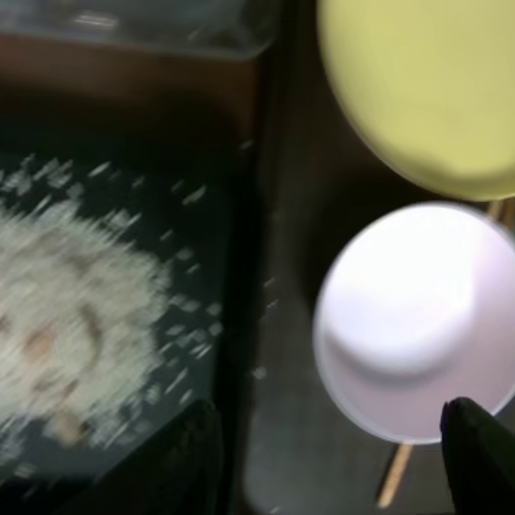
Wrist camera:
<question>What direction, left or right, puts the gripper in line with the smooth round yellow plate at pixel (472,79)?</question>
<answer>Right!</answer>
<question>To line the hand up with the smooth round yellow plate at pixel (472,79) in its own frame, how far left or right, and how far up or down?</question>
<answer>Shift 0.087 m to the right and 0.046 m up.</answer>
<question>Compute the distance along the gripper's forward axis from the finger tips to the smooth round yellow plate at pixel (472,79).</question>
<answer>0.227 m from the fingertips.</answer>
